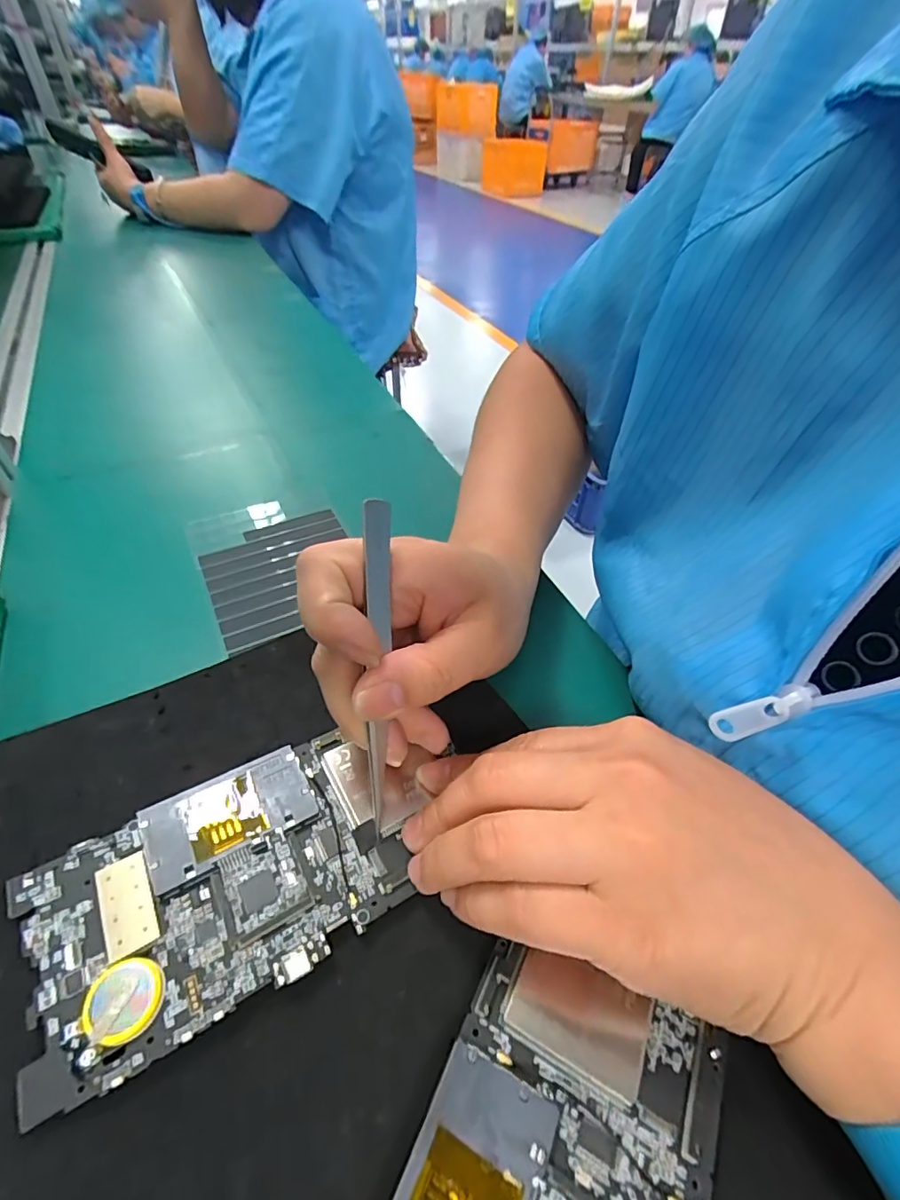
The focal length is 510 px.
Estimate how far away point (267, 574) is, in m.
0.319
